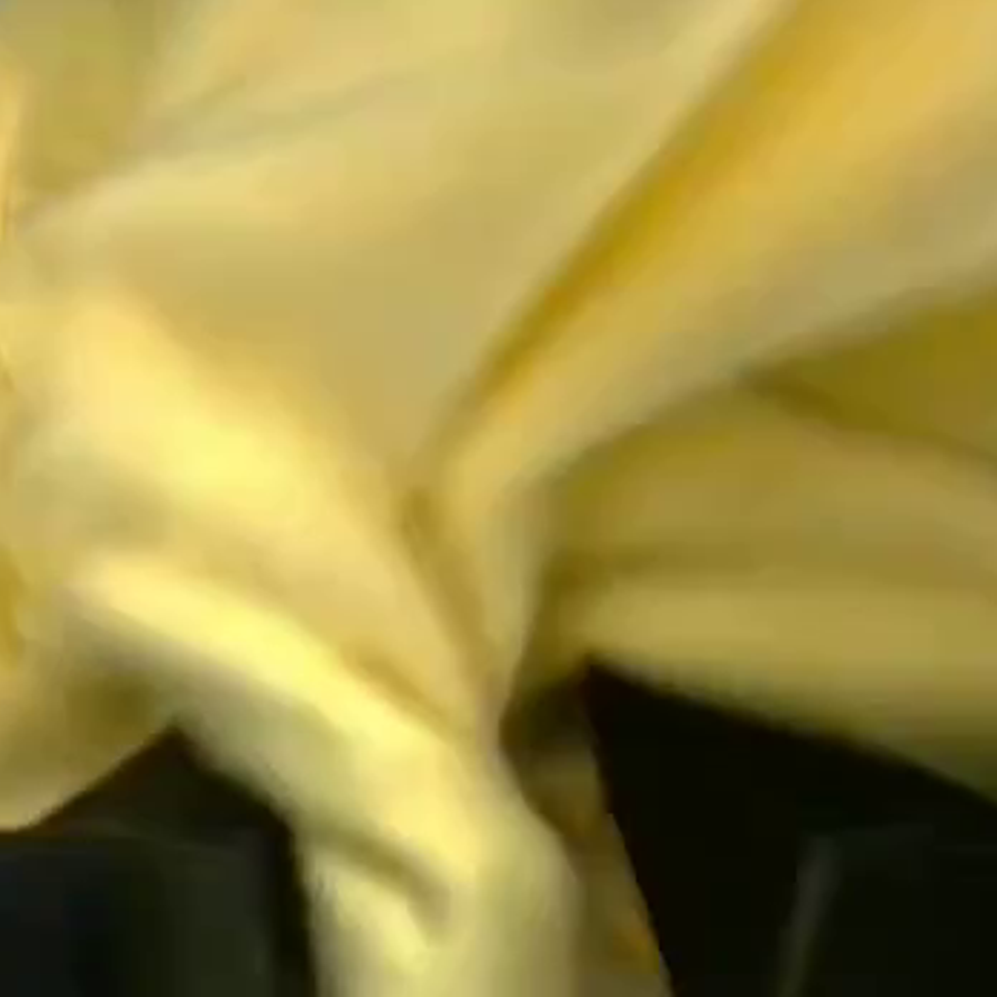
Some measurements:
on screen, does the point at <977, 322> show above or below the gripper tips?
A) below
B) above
B)
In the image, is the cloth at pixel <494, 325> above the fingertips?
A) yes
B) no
A)
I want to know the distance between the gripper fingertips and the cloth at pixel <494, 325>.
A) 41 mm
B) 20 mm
A)
